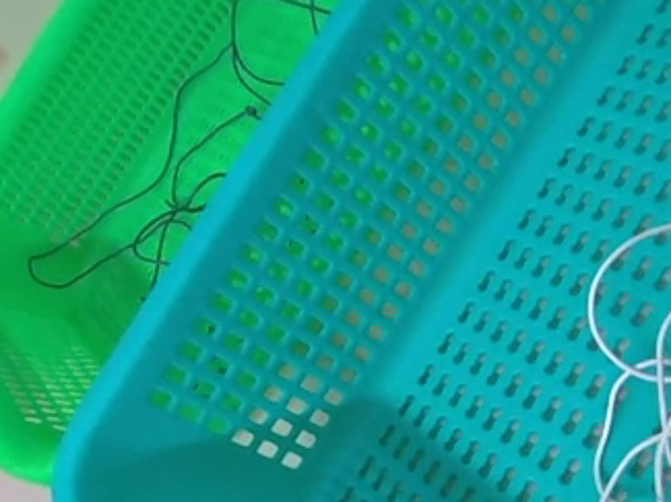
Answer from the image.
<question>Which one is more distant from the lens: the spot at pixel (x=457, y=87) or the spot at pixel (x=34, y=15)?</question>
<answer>The spot at pixel (x=34, y=15)</answer>
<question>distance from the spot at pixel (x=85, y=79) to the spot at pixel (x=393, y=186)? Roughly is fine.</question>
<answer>10 in</answer>
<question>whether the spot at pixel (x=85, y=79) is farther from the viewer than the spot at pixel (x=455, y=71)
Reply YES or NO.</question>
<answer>YES</answer>
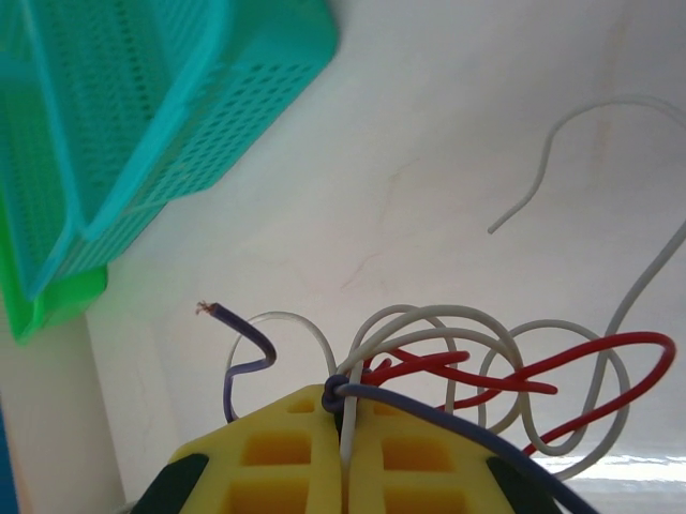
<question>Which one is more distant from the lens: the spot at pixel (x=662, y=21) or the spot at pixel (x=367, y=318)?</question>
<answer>The spot at pixel (x=367, y=318)</answer>
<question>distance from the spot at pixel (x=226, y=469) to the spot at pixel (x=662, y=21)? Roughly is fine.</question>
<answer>8 in</answer>
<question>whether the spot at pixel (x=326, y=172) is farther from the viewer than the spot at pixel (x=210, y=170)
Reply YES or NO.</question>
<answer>NO</answer>
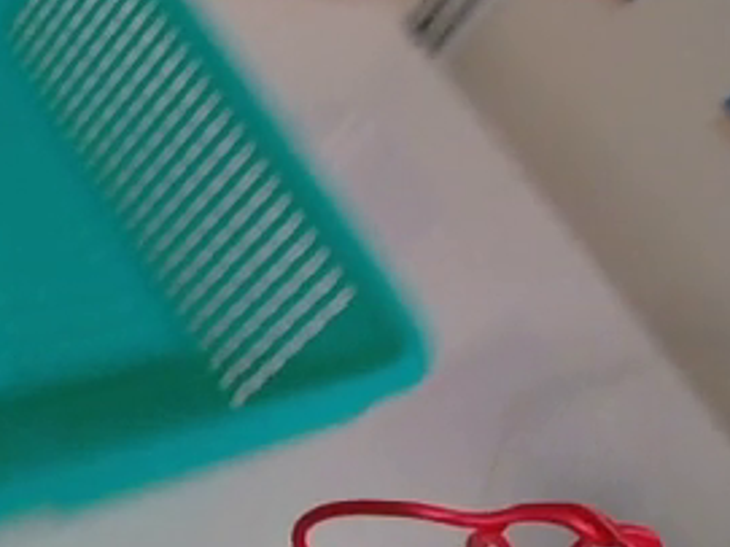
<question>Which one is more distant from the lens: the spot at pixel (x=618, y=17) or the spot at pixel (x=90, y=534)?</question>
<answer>The spot at pixel (x=618, y=17)</answer>
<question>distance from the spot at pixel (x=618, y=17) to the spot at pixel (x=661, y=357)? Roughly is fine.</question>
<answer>11 in</answer>
